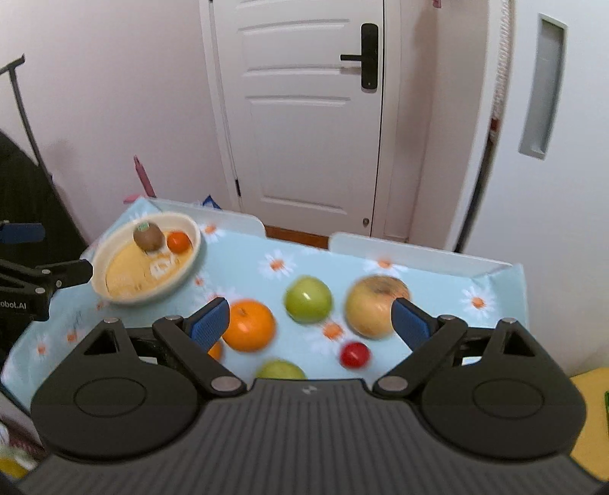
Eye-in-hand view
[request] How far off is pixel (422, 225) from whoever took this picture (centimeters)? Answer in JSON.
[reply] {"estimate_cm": 86.3}
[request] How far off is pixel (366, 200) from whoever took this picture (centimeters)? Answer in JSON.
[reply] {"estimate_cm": 137.0}
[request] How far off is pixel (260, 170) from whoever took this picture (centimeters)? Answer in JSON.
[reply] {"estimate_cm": 146.9}
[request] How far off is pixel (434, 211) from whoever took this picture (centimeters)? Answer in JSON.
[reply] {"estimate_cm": 63.6}
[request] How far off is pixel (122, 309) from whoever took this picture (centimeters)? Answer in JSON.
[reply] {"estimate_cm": 34.3}
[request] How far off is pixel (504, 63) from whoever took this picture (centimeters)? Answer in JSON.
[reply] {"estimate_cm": 24.0}
